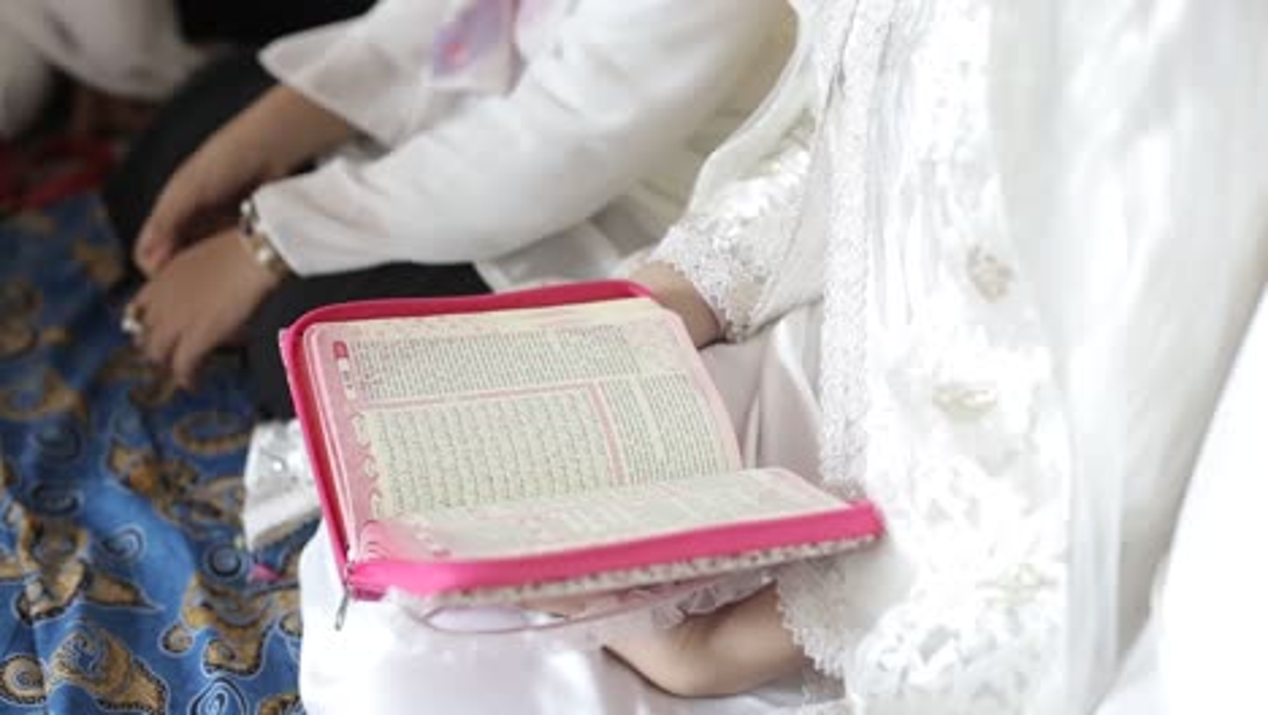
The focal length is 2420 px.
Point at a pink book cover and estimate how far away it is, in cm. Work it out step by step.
Location: (548, 564)
Edge pixels: (304, 434), (873, 537)
Size in pixels = sqrt((873 - 304)^2 + (537 - 434)^2) = 578 px
True size: about 22.5 cm
Distance from the camera = focal length * true size / size in pixels = 2420 * 22.5 / 578 = 94.2 cm
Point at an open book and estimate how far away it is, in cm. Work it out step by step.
Location: (537, 450)
Edge pixels: (293, 396), (879, 521)
Size in pixels = sqrt((879 - 293)^2 + (521 - 396)^2) = 599 px
True size: about 25.5 cm
Distance from the camera = focal length * true size / size in pixels = 2420 * 25.5 / 599 = 103.0 cm
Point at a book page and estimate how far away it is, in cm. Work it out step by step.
Location: (600, 518)
Edge pixels: (367, 545), (843, 502)
Size in pixels = sqrt((843 - 367)^2 + (545 - 502)^2) = 478 px
True size: about 19.2 cm
Distance from the camera = focal length * true size / size in pixels = 2420 * 19.2 / 478 = 97.2 cm
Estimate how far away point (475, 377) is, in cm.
106.3
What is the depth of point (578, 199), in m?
1.283
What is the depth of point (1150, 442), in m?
0.966
